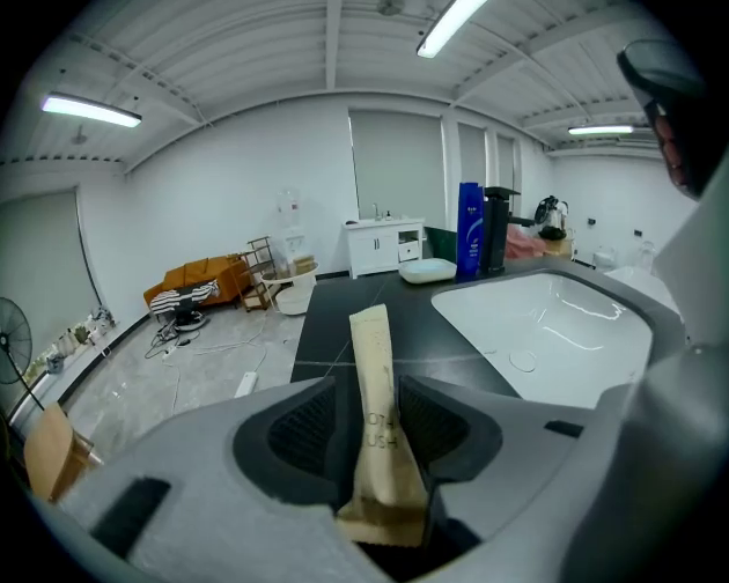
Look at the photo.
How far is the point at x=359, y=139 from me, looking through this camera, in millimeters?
approximately 2056 millimeters
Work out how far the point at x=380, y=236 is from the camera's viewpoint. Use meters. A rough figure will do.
approximately 2.17 meters
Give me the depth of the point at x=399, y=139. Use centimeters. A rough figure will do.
approximately 214 centimeters
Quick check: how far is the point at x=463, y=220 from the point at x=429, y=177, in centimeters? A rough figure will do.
approximately 289 centimeters
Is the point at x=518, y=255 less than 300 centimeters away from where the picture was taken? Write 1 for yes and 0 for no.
1
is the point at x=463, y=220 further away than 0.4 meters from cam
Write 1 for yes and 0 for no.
0
